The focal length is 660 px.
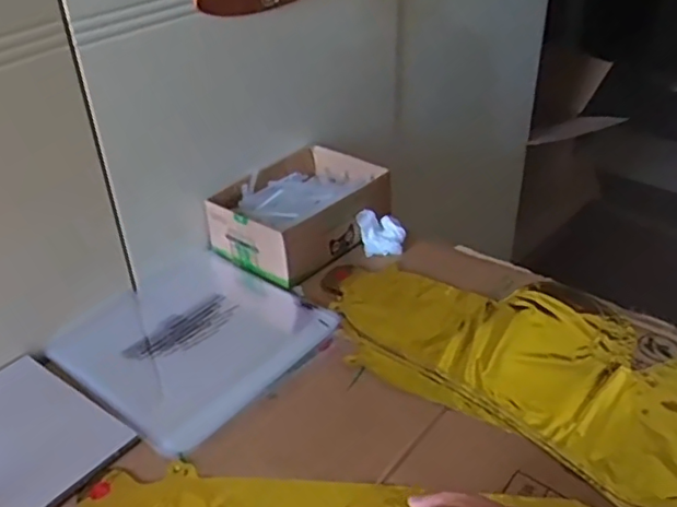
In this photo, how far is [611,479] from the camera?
19.94 inches

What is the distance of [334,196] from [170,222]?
0.795 ft

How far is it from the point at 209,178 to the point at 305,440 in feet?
1.496

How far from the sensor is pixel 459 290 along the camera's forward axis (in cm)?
69.9

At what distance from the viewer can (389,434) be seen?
54.3 cm

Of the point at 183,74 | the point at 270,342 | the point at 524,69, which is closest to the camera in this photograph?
the point at 270,342

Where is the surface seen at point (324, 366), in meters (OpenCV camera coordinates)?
(-0.013, 0.105, 0.612)

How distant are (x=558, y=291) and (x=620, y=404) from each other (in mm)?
162

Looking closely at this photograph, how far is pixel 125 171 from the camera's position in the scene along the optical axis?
0.858 meters

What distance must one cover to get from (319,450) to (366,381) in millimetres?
79

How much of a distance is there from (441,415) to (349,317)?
15.3cm

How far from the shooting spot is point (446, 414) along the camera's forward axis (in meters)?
0.554

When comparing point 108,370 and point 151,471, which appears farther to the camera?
point 108,370

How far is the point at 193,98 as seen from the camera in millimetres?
865

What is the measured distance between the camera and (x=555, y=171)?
1.596 meters

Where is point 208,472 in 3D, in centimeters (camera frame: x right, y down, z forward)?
(-10.3, 17.4, 52.3)

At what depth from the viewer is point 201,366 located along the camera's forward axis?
616 millimetres

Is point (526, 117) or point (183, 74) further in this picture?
point (526, 117)

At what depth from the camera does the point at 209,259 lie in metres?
0.770

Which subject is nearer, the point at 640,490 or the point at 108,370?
the point at 640,490

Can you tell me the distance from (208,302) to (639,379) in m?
0.424

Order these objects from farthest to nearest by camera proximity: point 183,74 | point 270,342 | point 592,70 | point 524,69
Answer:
point 592,70
point 524,69
point 183,74
point 270,342

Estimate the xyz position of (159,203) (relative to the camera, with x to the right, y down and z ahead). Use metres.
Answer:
(-0.240, -0.066, 0.881)
